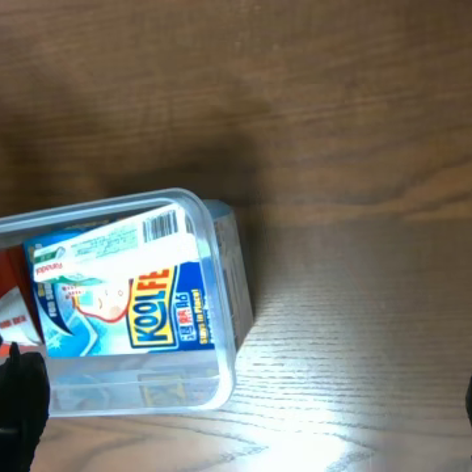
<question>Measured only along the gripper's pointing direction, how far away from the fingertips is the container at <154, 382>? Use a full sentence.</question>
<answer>Along the tool axis, the container at <154, 382> sits beyond the tool tip by 17.0 centimeters.</answer>
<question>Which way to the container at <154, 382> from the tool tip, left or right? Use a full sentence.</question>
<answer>Horizontally, the container at <154, 382> is offset from the gripper to the left.</answer>
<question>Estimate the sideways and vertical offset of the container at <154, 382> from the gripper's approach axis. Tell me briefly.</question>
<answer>You'd move 7.8 centimeters to the left and 16.1 centimeters down.</answer>
